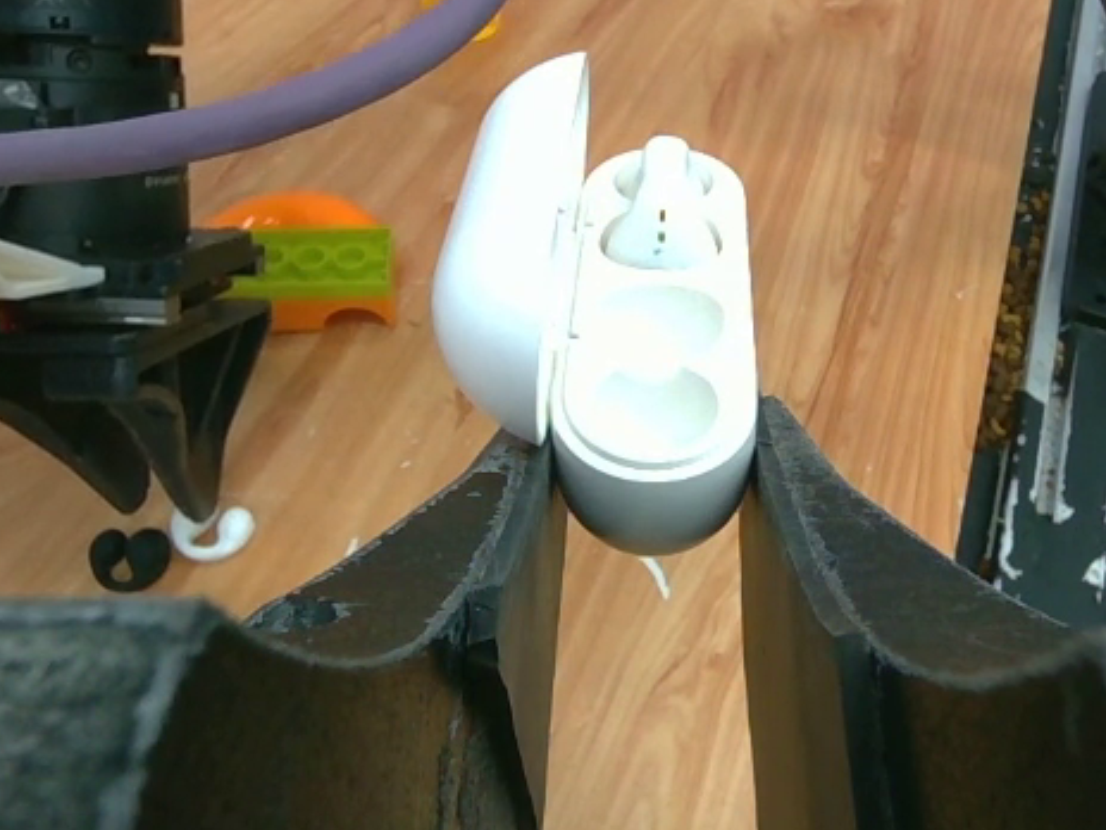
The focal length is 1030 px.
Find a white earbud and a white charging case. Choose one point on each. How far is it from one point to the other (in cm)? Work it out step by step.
White earbud: at (659, 239), depth: about 13.5 cm
White charging case: at (594, 347), depth: about 12.2 cm
Difference across the image: about 1.5 cm
Depth difference = 13.5 - 12.2 = 1.3 cm
Total distance = sqrt(difference across the image^2 + depth difference^2) = sqrt(1.5^2 + 1.3^2) = 2.0 cm
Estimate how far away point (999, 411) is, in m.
0.45
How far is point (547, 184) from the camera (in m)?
0.12
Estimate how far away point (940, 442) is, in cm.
42.9
